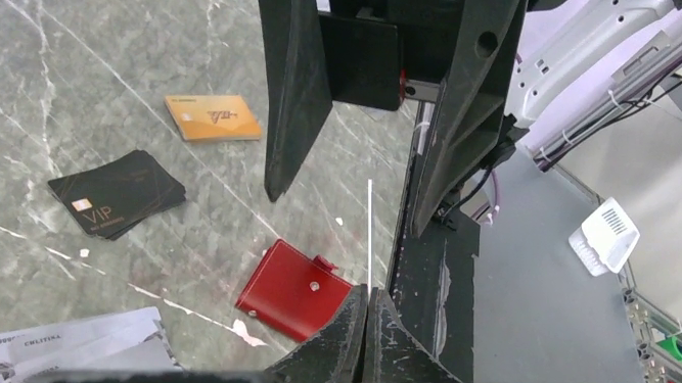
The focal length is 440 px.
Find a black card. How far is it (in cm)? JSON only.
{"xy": [119, 192], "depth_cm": 35.8}
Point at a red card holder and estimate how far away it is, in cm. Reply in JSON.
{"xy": [293, 294], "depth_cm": 39.4}
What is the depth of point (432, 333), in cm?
49.0
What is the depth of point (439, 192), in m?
0.193
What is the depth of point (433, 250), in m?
0.564
